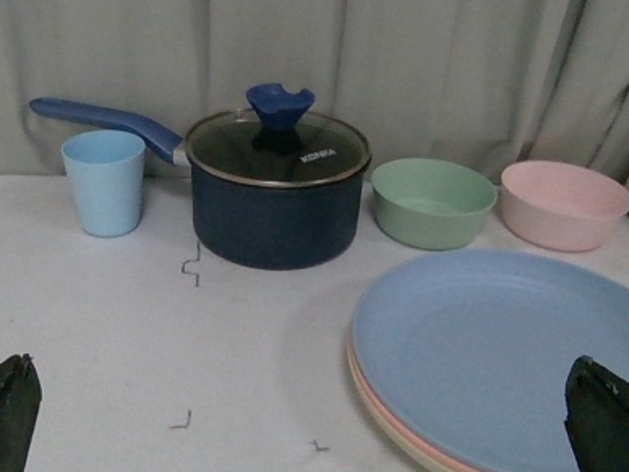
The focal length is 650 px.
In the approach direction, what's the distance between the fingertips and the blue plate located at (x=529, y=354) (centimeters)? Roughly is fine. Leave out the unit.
28

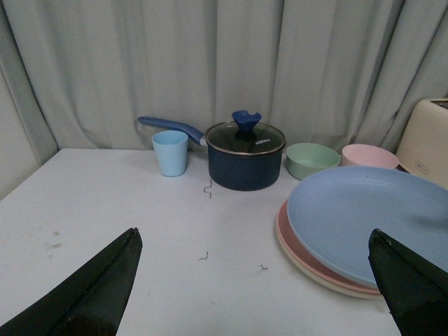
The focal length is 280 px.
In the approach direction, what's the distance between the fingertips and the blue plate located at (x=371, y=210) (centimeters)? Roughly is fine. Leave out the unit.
30

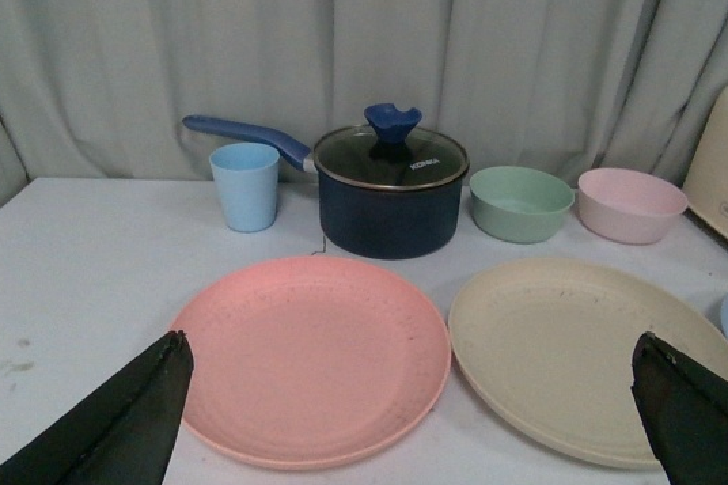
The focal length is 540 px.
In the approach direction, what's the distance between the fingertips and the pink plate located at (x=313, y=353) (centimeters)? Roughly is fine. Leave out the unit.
26

